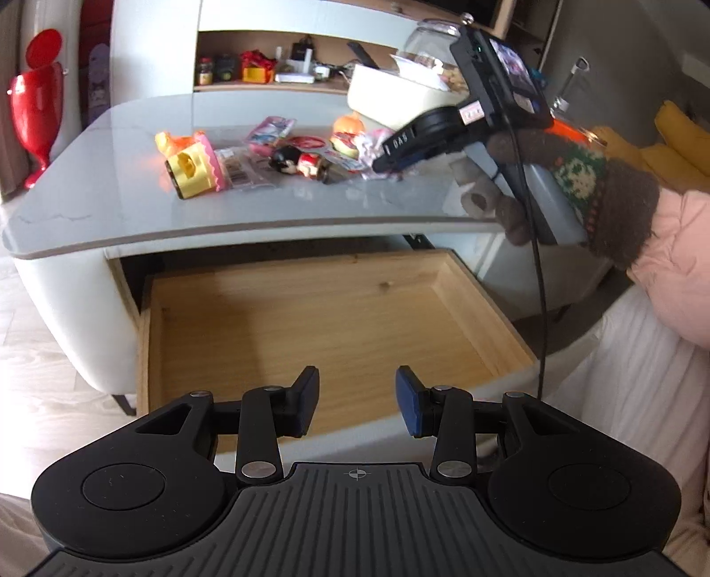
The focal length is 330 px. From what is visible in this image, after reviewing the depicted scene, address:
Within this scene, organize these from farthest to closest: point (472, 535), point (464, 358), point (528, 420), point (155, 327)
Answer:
1. point (464, 358)
2. point (155, 327)
3. point (528, 420)
4. point (472, 535)

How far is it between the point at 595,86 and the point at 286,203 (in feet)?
11.374

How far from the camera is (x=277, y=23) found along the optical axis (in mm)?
1194

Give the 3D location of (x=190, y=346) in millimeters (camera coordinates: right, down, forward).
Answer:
(-188, 53, 348)

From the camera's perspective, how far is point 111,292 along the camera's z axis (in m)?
0.239

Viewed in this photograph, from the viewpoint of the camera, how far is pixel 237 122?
0.448 meters

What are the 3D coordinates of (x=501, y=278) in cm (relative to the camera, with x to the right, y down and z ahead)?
(22.3, -3.1, 47.8)

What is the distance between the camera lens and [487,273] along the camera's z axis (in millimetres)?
456

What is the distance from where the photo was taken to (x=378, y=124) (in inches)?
21.81

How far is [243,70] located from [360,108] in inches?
57.44

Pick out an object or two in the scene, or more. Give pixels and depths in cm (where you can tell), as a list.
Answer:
- red bin [37,105]
- wooden drawer [309,318]: 42.1 cm

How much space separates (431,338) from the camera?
1.457ft

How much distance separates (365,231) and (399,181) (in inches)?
4.39

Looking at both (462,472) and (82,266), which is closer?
(462,472)

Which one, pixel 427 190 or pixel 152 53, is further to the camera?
pixel 152 53

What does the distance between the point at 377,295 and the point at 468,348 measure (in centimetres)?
14.9

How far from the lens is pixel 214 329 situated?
0.374 meters

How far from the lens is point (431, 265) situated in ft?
1.607
